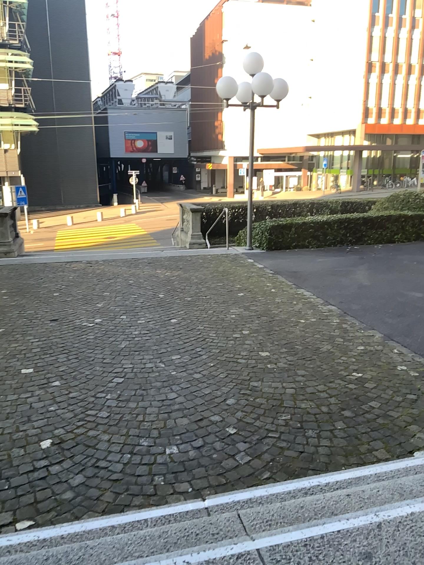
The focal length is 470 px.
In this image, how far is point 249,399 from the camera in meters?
3.99

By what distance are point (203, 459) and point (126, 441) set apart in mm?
590

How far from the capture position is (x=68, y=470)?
303 cm

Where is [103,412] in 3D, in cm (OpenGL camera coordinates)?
(-85, -109, -374)

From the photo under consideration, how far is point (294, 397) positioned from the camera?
4.02m

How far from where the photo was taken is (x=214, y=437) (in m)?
3.44

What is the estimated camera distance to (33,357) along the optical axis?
15.6 ft

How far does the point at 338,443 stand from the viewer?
11.0ft

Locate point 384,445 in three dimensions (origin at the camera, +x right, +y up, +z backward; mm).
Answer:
(1217, -1193, -3303)

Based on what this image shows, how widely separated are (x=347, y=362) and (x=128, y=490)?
105 inches

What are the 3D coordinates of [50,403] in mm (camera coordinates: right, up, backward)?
(-1314, -1047, -3852)

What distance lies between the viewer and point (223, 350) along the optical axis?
4.99 m

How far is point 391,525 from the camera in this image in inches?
79.3

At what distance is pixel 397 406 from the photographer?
151 inches

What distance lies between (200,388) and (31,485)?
1.68m
